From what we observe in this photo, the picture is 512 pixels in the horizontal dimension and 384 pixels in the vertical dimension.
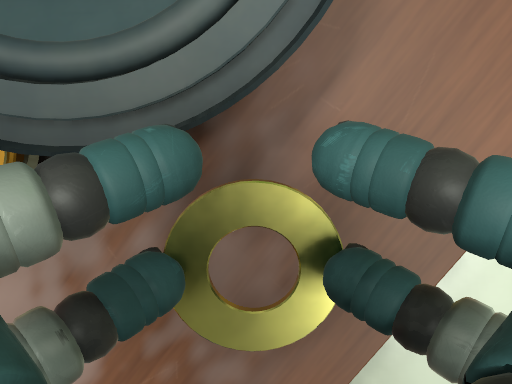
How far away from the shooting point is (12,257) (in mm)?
75

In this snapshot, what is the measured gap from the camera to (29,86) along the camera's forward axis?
0.364 feet

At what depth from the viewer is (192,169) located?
9.1 cm

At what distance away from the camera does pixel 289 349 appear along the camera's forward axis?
0.660 feet

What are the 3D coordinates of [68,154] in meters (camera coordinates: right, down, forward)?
(-0.034, -0.007, 0.084)

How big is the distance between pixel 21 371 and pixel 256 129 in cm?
14.0

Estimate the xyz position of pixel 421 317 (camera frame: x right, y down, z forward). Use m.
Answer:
(0.036, 0.027, 0.102)

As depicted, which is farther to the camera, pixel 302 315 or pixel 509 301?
pixel 509 301

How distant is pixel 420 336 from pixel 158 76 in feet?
0.28

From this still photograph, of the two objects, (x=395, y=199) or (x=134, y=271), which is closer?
(x=395, y=199)

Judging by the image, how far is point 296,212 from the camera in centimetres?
12.3

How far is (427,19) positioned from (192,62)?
0.11m

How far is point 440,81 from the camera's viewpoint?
178 mm

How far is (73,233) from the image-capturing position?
0.08 meters

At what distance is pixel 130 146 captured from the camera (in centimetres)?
8.6

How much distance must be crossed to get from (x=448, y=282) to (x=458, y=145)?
6.7 centimetres

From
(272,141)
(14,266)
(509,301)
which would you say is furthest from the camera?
(509,301)

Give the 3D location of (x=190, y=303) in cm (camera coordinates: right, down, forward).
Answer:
(-1.8, 3.1, 12.9)

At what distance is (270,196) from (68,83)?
0.06 meters

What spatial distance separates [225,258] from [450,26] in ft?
0.41

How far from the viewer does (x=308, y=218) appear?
0.406ft

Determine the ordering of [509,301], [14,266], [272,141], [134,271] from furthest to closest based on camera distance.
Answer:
[509,301] → [272,141] → [134,271] → [14,266]

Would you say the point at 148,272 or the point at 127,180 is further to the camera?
the point at 148,272
